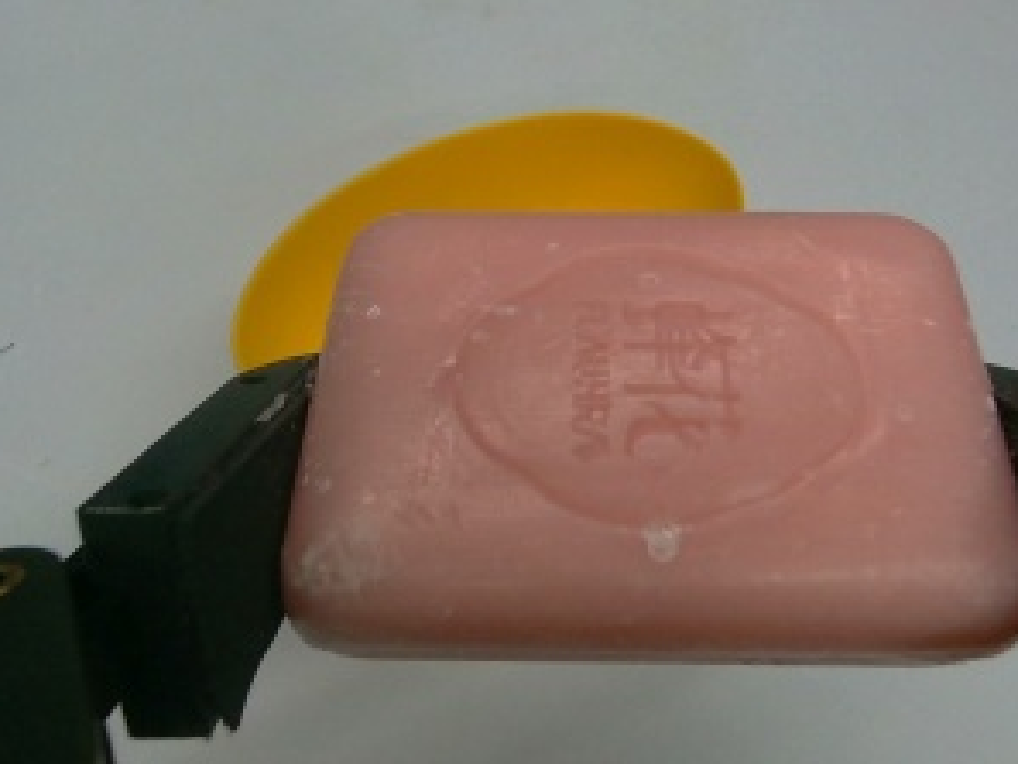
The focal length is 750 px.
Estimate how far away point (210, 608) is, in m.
0.065
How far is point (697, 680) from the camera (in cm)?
18.3
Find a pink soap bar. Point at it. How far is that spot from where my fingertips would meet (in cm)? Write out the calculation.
Where the fingertips would meet: at (622, 402), depth ≈ 11.4 cm
Pink soap bar: at (656, 453), depth ≈ 7.5 cm
Forward = object depth - fingertip depth = 7.5 - 11.4 = -3.9 cm
Right of the fingertips ≈ 0.0 cm
Down from the fingertips ≈ 0.3 cm
Straight-line distance = √(forward² + right² + down²) = √((-3.9)² + 0.0² + 0.3²) = 3.9 cm
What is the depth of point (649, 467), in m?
0.074
